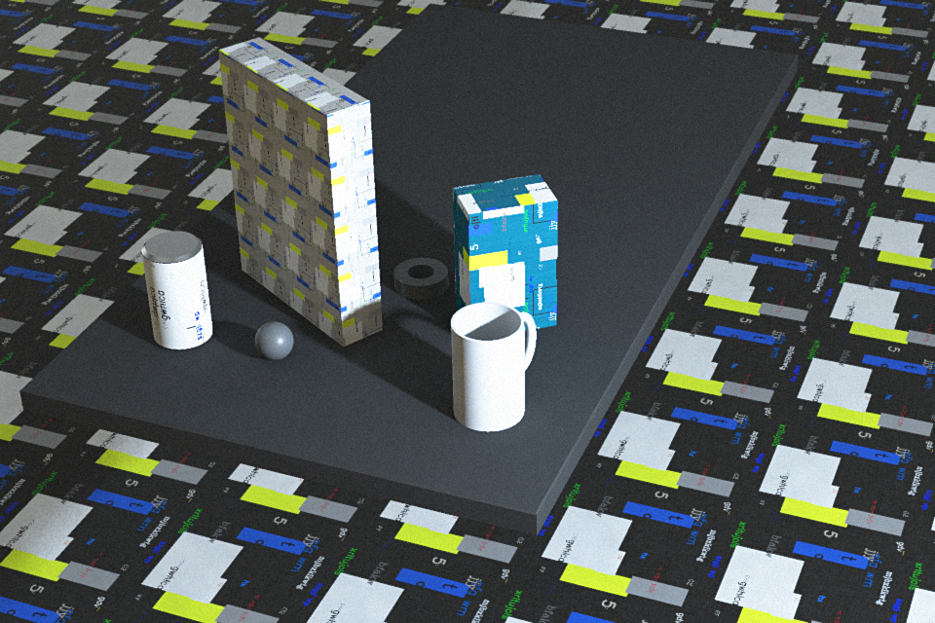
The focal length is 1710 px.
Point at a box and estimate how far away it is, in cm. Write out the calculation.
Position in the image: (507, 246)
Edge pixels: (454, 251), (556, 251)
Apparent span = 556 - 454 = 102 px
Actual span ≈ 11.4 cm
Distance from the camera = focal length × actual span / apparent span = 1710 × 11.4 / 102 = 191.1 cm
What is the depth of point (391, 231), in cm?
213.1
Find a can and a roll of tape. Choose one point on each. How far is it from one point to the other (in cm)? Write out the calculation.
Can: at (177, 290), depth ≈ 186.8 cm
Roll of tape: at (421, 278), depth ≈ 199.8 cm
Offset across the image ≈ 26.4 cm
Depth offset = 199.8 - 186.8 = 13.0 cm
Total distance = √(offset across the image² + depth offset²) = √(26.4² + 13.0²) = 29.4 cm
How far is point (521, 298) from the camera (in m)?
1.91
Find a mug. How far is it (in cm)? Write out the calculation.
Position in the image: (490, 364)
Edge pixels: (493, 303), (493, 430)
Apparent span = 430 - 303 = 127 px
Actual span ≈ 13.3 cm
Distance from the camera = focal length × actual span / apparent span = 1710 × 13.3 / 127 = 179.1 cm
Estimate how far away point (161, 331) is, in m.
1.90
